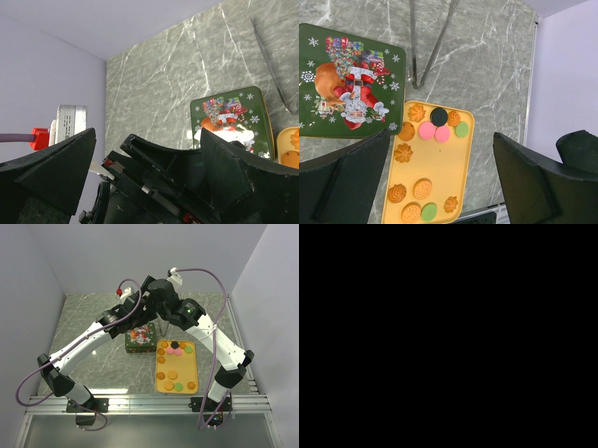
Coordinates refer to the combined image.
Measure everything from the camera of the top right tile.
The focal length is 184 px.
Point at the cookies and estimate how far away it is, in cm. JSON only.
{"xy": [422, 188], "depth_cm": 44.4}
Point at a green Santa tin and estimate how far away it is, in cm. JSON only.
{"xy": [351, 79], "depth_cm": 30.1}
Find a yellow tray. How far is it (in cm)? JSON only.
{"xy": [439, 168], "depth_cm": 47.6}
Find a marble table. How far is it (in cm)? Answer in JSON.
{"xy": [486, 60], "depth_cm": 55.3}
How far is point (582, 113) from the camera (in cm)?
58.4
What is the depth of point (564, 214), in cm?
6.2
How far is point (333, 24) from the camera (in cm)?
33.8
